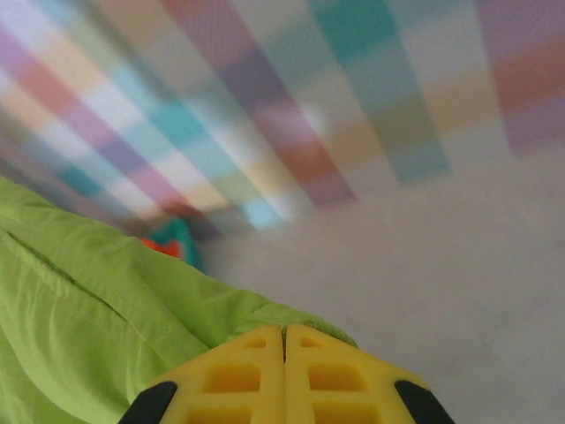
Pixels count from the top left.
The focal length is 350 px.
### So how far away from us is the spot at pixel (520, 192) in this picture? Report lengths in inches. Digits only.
19.7

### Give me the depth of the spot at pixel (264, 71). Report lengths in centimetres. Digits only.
52.6

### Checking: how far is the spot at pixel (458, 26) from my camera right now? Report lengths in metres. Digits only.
0.432

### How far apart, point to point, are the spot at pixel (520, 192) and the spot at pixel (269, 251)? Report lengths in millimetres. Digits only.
452

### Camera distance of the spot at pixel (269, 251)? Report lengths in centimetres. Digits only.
73.4

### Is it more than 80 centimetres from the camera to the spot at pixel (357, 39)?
no

